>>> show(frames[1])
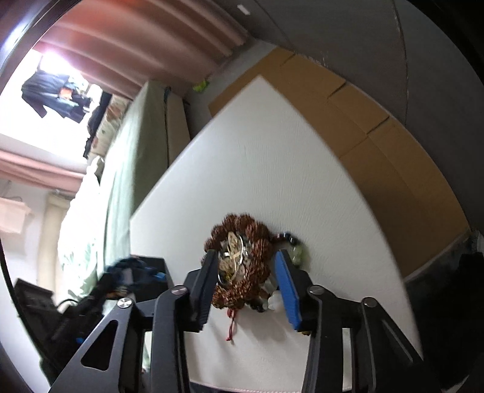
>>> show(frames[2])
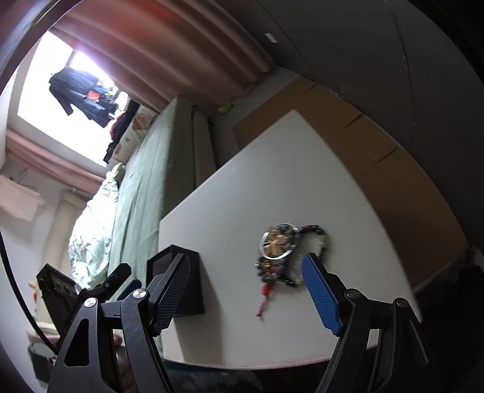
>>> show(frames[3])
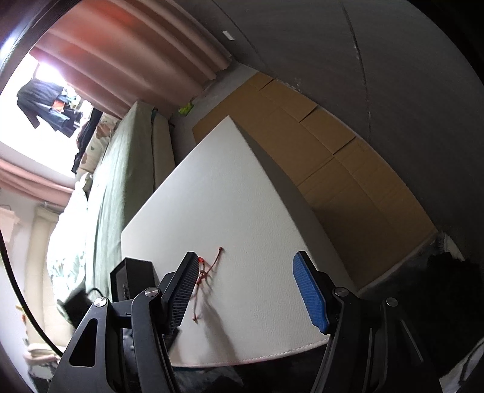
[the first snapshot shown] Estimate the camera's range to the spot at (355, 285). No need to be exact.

106 mm

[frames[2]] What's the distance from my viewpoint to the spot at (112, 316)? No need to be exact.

61 mm

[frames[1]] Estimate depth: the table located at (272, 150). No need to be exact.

179 mm

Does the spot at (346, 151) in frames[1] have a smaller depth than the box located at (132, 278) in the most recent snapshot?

no

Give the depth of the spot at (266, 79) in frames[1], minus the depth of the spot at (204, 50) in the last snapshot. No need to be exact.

-190 mm

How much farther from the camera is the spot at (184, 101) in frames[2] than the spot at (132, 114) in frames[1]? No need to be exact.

369 mm

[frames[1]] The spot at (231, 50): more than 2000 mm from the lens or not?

no

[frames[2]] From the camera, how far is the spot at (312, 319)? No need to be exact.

161 mm

